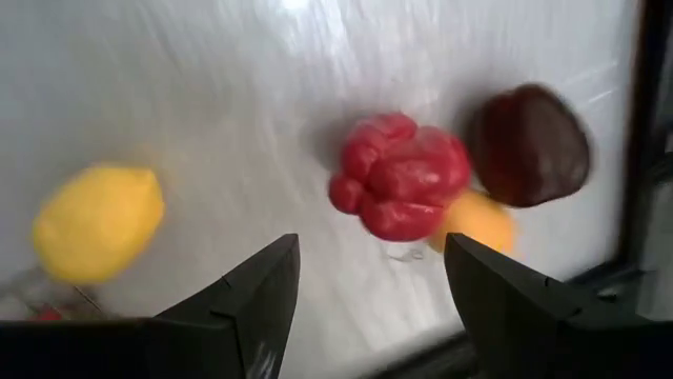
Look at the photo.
Input: Follow the gripper's pointing line: does it get within 0.9 centimetres of the red pepper located at column 400, row 173?
Output: no
Input: Along the direction of approach, how far does the red pepper located at column 400, row 173 lie ahead of the tips?
Output: about 7.2 centimetres
